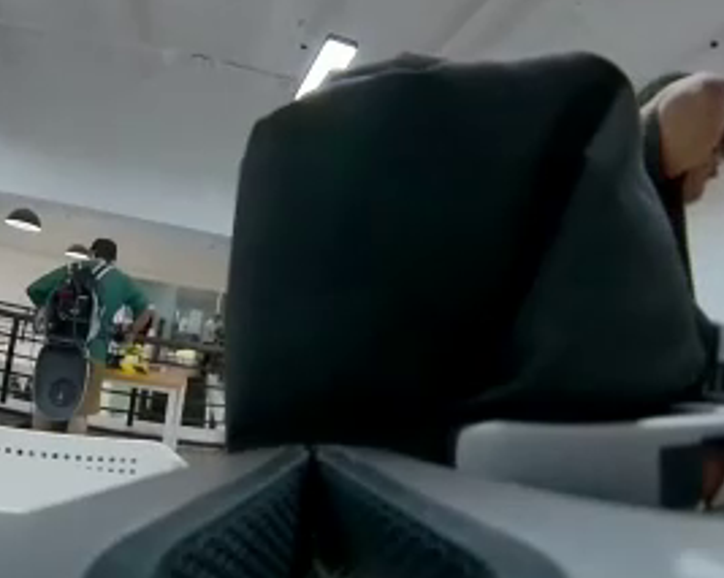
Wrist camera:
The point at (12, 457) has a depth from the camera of 0.37 meters.
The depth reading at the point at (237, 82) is 3.64 meters.
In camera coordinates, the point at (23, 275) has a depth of 4.26 meters.
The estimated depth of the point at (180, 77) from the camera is 3.53 meters.
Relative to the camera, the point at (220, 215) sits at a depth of 3.96 meters.
